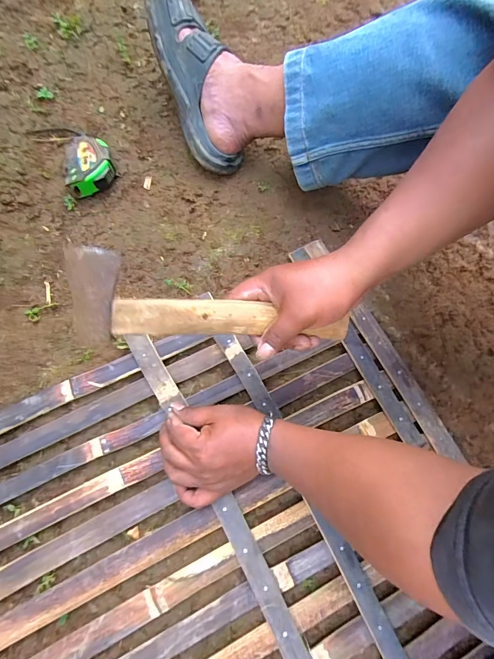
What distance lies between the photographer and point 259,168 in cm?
59.7

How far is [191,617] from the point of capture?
1.277ft

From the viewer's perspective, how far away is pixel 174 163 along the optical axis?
59.5cm

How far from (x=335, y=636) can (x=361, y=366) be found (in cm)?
30.4

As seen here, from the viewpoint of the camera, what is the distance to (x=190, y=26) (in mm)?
534

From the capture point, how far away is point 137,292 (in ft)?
1.704

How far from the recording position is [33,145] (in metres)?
0.593

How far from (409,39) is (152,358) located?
44.4cm

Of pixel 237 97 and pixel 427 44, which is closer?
pixel 427 44

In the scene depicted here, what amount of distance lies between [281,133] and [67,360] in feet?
1.408

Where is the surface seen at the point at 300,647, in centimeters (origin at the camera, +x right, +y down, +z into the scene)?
(5.7, 33.8, 38.2)

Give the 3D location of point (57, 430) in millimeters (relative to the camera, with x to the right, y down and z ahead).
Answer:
(-226, 121, 434)

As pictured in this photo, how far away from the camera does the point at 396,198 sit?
321 millimetres

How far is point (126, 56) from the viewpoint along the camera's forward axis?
25.56 inches

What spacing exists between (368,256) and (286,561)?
0.347 m

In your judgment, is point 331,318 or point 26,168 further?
point 26,168

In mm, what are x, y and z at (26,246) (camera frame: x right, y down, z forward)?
(-320, -120, 535)

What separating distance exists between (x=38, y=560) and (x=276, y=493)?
0.273 m

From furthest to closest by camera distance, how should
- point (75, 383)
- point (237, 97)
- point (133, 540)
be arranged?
1. point (237, 97)
2. point (75, 383)
3. point (133, 540)

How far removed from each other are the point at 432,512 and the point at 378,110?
398 mm

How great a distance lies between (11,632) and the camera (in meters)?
0.375

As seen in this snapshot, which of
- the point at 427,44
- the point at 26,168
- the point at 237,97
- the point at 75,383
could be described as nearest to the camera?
the point at 427,44

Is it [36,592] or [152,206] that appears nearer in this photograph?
[36,592]
